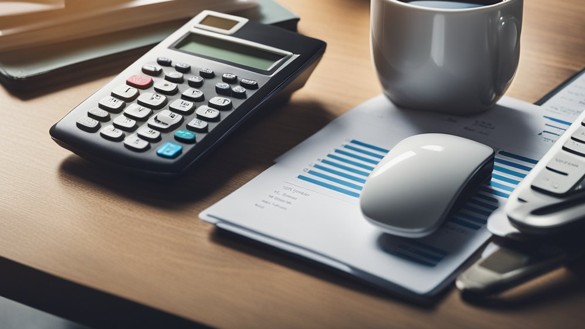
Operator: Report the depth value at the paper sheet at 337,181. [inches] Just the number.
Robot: 23.1
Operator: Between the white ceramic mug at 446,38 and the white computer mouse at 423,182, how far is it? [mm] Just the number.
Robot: 110
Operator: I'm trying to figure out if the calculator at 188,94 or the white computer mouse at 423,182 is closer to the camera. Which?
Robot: white computer mouse
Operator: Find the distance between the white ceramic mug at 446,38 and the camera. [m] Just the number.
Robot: 0.610
